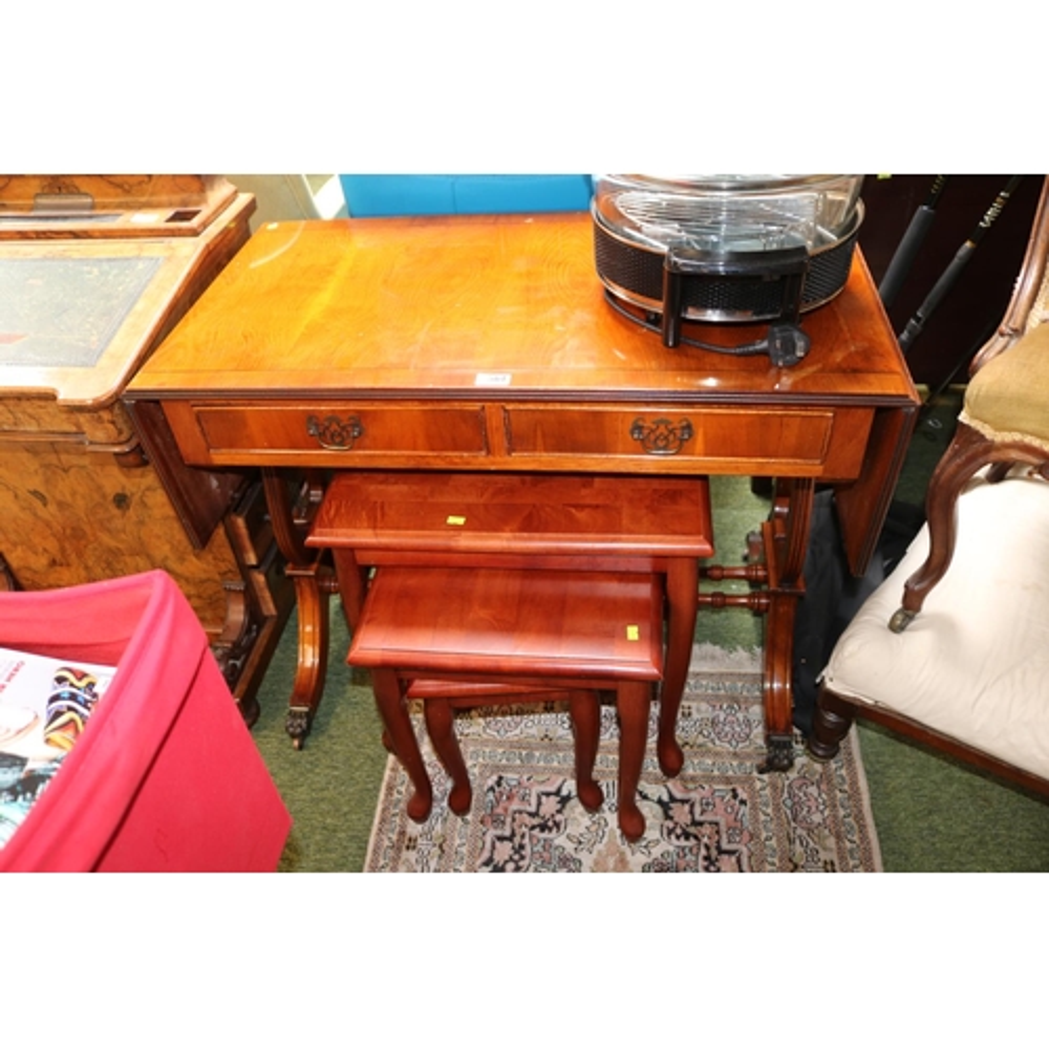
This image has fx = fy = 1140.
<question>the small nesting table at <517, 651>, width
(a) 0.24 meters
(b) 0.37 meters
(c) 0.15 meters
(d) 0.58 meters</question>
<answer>b</answer>
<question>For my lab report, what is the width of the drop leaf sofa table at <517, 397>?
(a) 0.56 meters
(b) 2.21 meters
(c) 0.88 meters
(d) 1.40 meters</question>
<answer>c</answer>
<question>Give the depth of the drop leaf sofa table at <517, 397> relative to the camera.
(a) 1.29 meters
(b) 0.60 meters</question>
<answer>a</answer>
